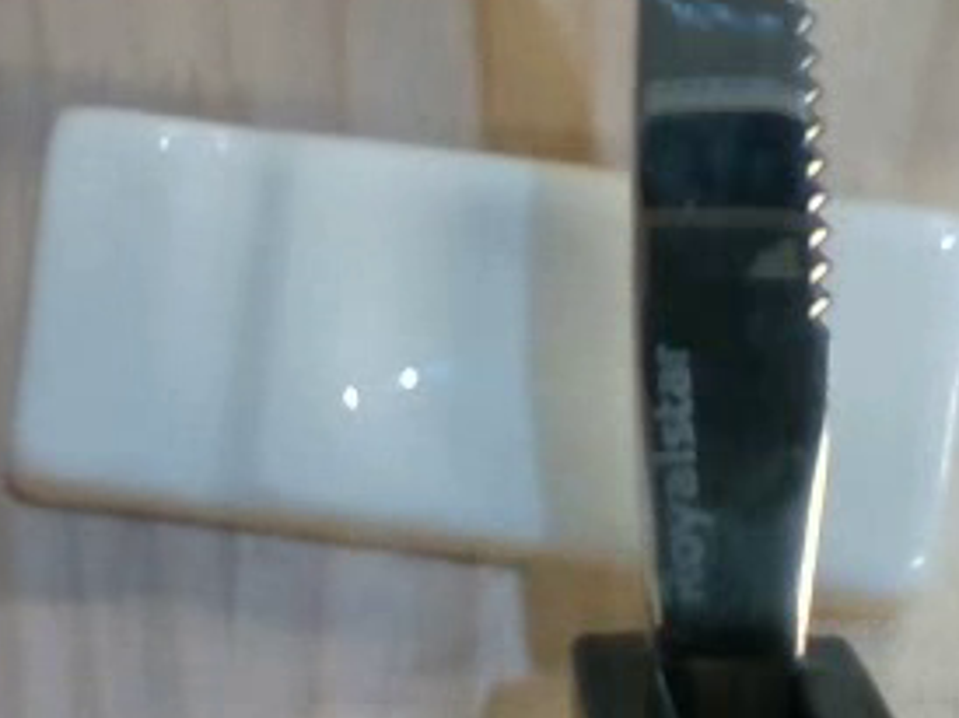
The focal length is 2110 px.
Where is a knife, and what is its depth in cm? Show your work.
Pixel: (729, 229)
Edge pixels: (637, 108), (812, 104)
Apparent size = sqrt((812 - 637)^2 + (108 - 104)^2) = 175 px
Real size: about 1.3 cm
Depth = focal length * real size / apparent size = 2110 * 1.3 / 175 = 15.7 cm
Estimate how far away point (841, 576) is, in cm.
22.8
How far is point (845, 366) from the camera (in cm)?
22.9
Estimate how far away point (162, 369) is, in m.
0.24
